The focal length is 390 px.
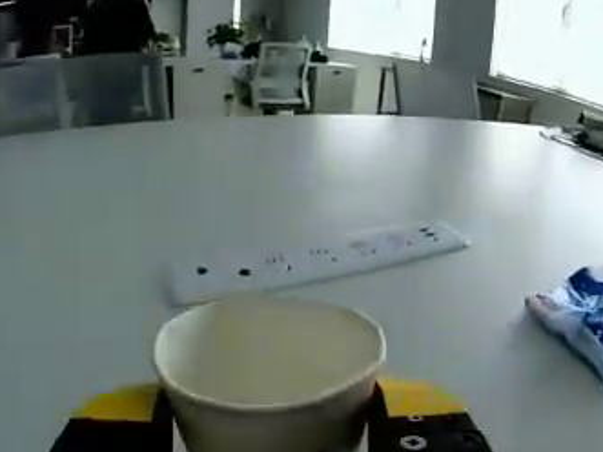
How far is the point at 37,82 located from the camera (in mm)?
676

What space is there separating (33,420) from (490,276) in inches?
14.40

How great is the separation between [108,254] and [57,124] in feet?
2.004

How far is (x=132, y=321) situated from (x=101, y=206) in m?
0.198

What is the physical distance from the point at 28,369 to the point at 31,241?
17.0cm

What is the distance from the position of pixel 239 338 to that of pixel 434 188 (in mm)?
463

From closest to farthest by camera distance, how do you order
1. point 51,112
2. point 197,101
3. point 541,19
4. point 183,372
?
point 183,372 → point 51,112 → point 541,19 → point 197,101

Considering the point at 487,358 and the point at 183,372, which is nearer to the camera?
the point at 183,372

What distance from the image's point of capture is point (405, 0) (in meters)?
2.966

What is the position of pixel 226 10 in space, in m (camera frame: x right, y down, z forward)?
(-1.022, -3.091, 4.831)

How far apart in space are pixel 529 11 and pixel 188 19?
4.403 m

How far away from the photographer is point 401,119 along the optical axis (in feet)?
3.221

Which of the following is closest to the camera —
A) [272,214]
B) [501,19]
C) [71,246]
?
[71,246]

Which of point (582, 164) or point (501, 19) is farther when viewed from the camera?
point (501, 19)

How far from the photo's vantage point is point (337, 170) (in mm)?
544

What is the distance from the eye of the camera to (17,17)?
2073 millimetres

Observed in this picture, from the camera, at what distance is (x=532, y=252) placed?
1.219 feet

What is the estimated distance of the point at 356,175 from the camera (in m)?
0.532

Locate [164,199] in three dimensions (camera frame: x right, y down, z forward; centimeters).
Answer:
(-15.1, -2.9, 40.9)

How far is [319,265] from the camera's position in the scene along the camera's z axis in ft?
1.056

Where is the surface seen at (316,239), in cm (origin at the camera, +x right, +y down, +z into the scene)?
(1.4, 1.3, 36.1)

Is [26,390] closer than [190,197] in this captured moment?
Yes

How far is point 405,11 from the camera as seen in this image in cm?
301.2
